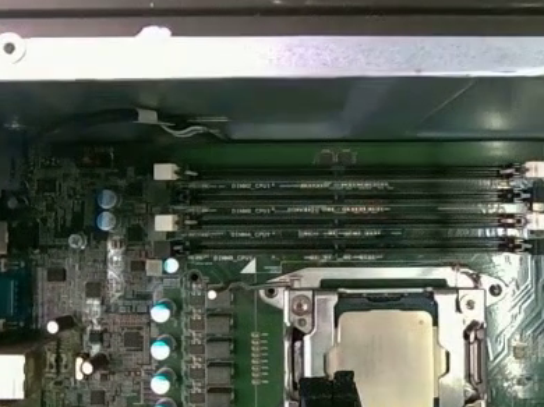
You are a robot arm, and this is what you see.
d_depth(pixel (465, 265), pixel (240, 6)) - 14.4 cm
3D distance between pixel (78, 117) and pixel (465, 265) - 16.0 cm
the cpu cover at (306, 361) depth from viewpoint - 22.5 cm
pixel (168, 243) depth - 21.7 cm
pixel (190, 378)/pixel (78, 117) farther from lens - Pixel (190, 378)
